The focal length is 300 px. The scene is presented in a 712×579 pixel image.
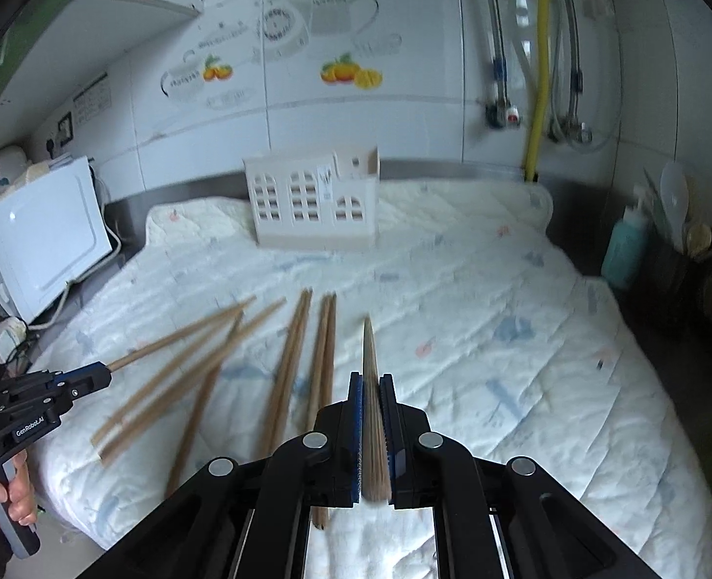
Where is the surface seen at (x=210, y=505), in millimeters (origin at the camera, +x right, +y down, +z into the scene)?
(-31, 44, 45)

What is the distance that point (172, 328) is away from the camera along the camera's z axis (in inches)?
11.65

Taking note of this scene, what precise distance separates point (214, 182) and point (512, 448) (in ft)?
1.949

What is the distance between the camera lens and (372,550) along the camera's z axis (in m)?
0.118

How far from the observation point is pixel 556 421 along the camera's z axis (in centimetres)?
17.3

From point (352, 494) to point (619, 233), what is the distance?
0.491 meters

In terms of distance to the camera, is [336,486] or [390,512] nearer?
[336,486]

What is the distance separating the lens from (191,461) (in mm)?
166

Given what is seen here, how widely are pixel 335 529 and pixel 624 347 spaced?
32.4cm

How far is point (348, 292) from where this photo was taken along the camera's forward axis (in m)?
0.339

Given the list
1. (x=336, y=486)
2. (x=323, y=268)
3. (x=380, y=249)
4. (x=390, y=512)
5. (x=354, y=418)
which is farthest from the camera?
(x=380, y=249)

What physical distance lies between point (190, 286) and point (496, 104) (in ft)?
1.732

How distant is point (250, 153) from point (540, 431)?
22.70 inches

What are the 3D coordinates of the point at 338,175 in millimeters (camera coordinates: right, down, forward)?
(-24, -150, 377)

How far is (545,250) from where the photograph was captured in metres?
0.418

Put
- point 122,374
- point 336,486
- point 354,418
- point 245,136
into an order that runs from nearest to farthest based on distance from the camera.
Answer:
1. point 336,486
2. point 354,418
3. point 122,374
4. point 245,136

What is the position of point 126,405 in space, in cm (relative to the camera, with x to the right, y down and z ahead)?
(-21.4, 10.2, 20.3)

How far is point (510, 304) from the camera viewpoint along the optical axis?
300 mm

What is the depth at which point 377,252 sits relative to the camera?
422 millimetres

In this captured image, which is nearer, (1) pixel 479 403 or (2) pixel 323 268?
(1) pixel 479 403

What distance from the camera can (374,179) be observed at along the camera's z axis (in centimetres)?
38.0

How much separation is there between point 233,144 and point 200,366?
0.421 meters

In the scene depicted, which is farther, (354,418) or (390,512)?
(390,512)
